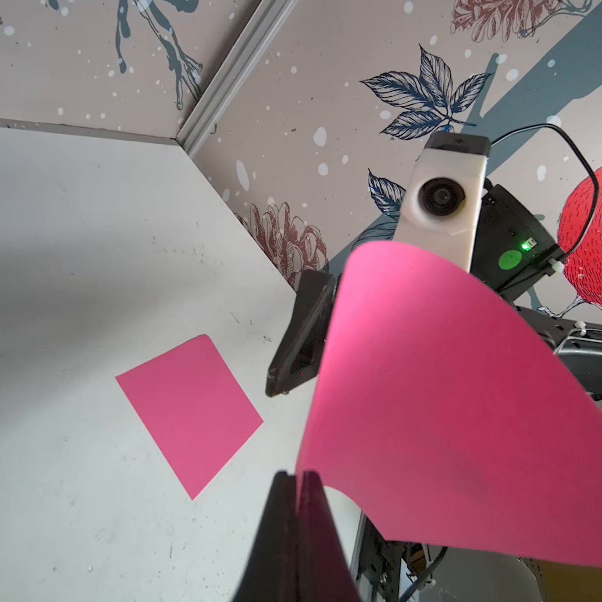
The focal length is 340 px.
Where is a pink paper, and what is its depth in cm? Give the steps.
Position in the image: (198, 415)
Edges: (161, 355), (228, 461)
Apparent size = sqrt((228 - 161)^2 + (461 - 355)^2) = 125 px
True size ≈ 14.4 cm
Depth = focal length * true size / apparent size = 340 * 14.4 / 125 = 39.2 cm
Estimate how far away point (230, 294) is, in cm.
58.2
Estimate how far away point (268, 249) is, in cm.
83.7
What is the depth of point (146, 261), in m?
0.489
